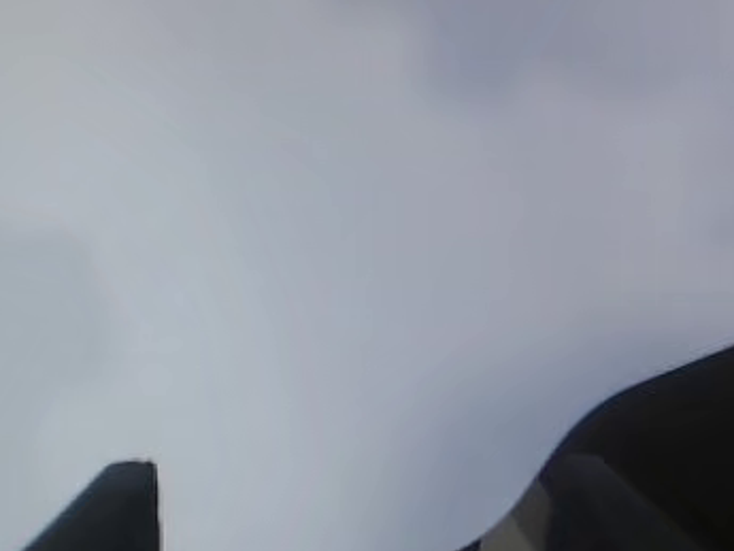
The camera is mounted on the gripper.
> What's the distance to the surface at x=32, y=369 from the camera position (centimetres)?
Somewhere near 28.9 centimetres.
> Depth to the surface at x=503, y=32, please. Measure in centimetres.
Estimated at 28.6 centimetres.
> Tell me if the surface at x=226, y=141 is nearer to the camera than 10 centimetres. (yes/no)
No.
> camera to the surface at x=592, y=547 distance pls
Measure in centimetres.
Estimated at 10.2 centimetres.
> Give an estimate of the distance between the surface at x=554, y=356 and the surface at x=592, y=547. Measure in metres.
It comes to 0.193 metres.
